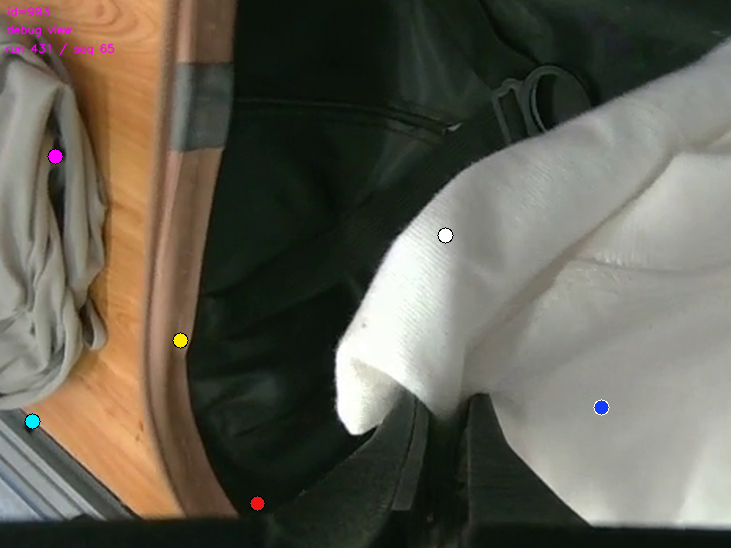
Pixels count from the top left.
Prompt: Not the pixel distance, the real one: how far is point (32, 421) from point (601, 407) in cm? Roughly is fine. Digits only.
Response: 62

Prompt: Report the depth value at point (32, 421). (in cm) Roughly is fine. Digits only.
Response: 67

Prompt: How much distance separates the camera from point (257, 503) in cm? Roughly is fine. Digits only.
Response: 34

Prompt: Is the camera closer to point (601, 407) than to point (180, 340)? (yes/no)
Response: yes

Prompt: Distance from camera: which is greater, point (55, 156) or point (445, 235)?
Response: point (55, 156)

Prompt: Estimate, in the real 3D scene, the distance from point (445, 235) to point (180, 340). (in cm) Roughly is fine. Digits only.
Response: 20

